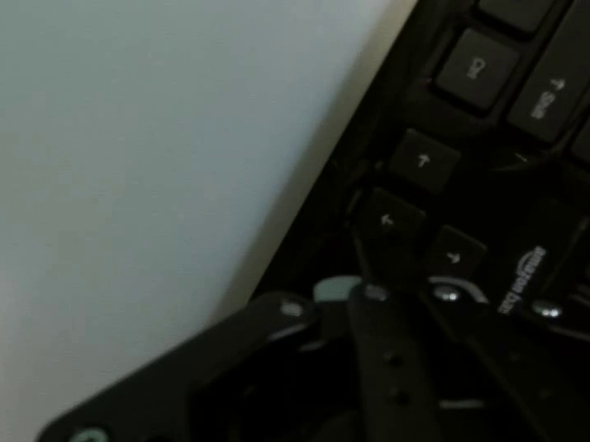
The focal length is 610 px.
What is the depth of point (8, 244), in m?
0.20
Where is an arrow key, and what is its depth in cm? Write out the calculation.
Location: (425, 160)
Edge pixels: (396, 149), (450, 176)
Span in the image = √((450 - 396)² + (176 - 149)²) = 60 px
Real span ≈ 1.7 cm
Depth = focal length × real span / span in the image = 610 × 1.7 / 60 = 17.3 cm
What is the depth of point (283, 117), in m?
0.19
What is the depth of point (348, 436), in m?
0.09
